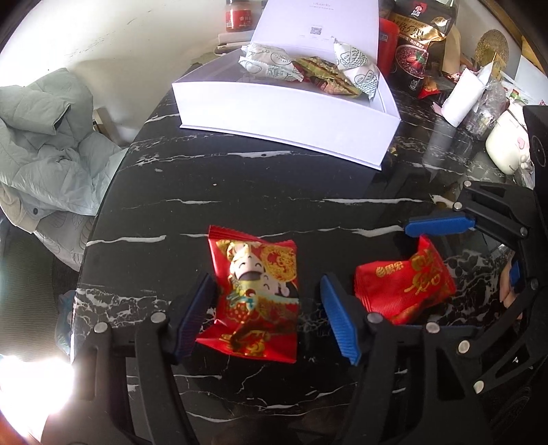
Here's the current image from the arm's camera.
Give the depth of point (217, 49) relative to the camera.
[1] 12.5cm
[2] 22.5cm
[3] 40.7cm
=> [3] 40.7cm
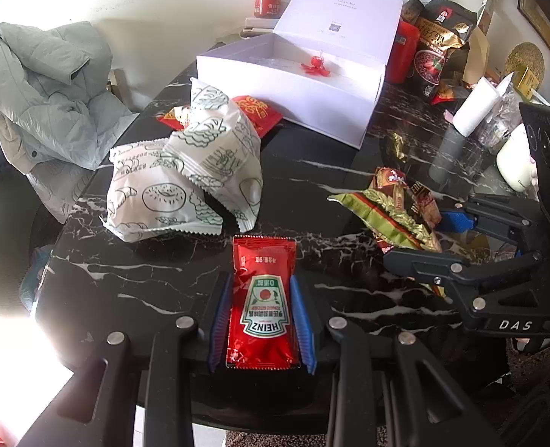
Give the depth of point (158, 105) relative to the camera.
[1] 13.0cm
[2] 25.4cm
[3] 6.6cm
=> [2] 25.4cm
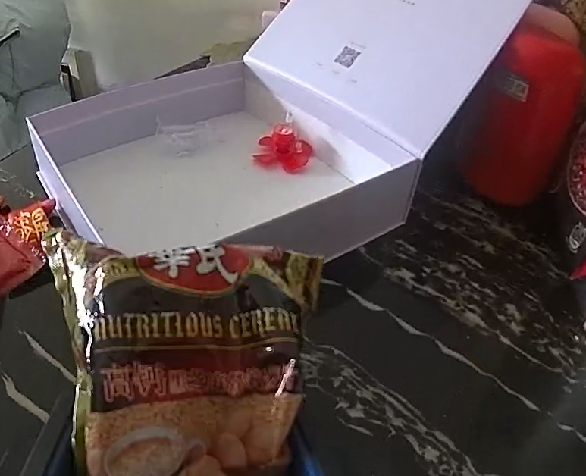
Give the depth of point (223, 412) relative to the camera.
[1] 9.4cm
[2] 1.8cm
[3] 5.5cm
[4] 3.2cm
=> [1] 9.4cm
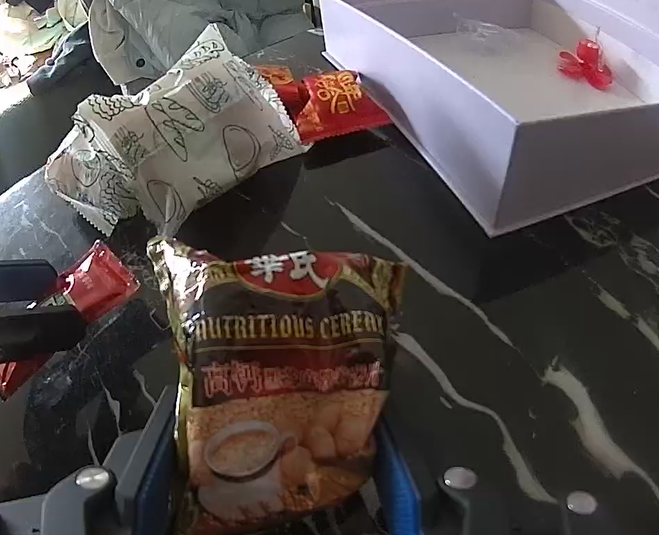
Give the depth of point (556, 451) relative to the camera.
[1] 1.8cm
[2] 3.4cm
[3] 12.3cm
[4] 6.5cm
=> [3] 12.3cm
